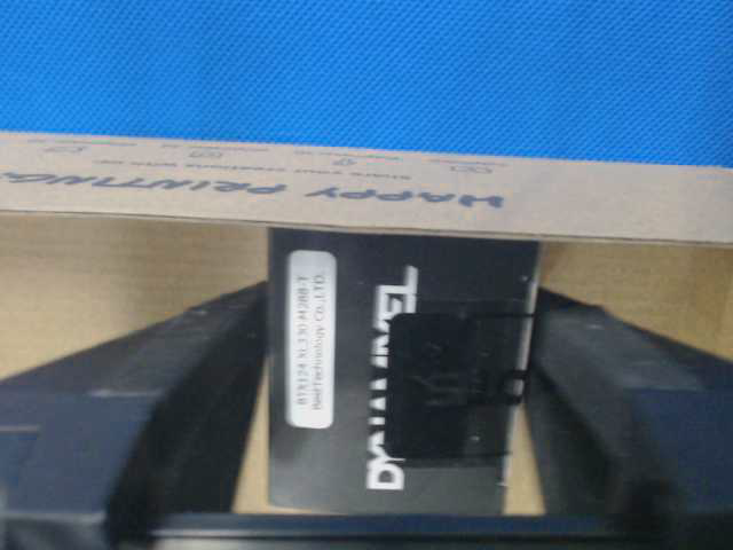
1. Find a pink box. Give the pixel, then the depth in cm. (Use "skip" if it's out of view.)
skip
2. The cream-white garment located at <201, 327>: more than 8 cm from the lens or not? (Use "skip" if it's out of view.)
skip
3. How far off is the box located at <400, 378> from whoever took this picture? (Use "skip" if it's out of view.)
about 13.0 cm
